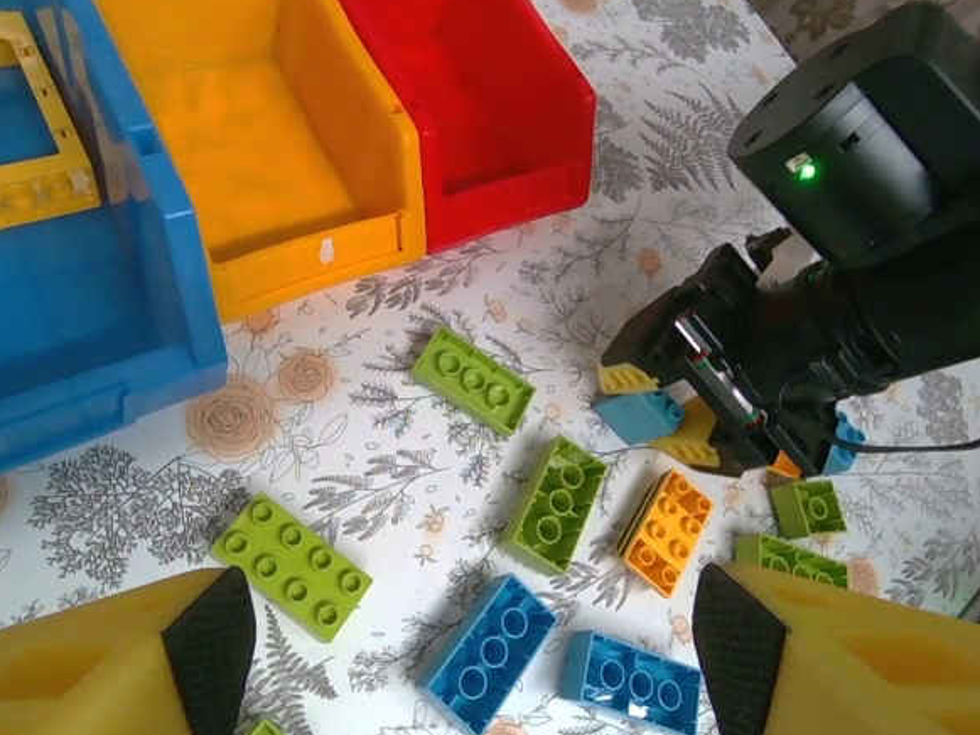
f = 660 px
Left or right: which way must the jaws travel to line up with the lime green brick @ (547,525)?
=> right
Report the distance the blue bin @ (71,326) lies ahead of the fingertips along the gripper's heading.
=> 21cm
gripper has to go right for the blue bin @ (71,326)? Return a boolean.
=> false
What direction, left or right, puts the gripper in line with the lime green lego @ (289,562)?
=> left
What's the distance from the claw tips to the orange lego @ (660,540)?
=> 28cm
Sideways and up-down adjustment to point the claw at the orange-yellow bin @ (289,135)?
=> left 10cm, up 2cm
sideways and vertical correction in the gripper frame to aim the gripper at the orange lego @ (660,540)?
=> right 10cm, down 16cm
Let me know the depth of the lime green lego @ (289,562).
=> 28cm
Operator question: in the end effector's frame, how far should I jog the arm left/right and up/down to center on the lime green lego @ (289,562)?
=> left 8cm, down 13cm
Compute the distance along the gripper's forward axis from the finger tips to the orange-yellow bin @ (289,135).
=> 33cm
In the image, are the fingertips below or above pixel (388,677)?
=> above
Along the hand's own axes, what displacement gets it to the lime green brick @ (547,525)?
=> right 4cm, down 15cm, forward 19cm
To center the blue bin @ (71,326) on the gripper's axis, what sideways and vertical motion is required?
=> left 18cm, down 5cm
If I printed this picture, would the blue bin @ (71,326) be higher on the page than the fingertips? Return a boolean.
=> true
